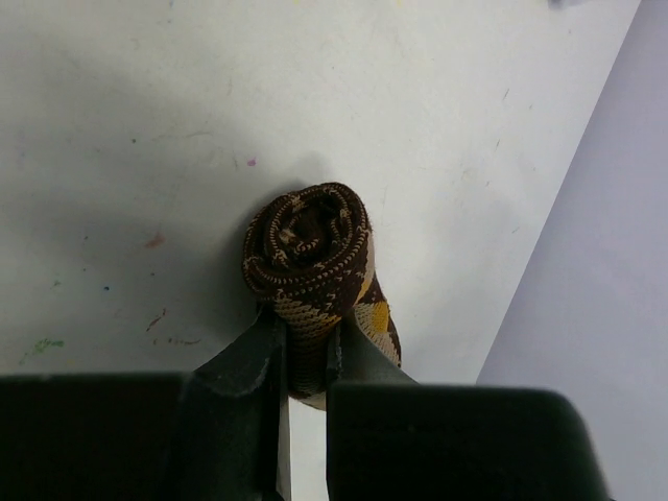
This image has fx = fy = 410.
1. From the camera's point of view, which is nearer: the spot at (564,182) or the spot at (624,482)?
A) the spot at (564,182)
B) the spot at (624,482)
B
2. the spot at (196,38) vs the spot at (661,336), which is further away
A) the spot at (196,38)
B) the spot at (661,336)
B
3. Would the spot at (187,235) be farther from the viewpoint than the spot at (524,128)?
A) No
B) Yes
A
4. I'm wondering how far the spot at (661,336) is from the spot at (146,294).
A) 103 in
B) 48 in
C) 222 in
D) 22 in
D
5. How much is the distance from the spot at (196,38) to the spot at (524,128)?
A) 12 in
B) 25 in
A
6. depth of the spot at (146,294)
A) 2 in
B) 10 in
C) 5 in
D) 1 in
C
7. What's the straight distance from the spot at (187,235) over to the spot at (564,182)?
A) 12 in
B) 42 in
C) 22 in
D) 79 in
C
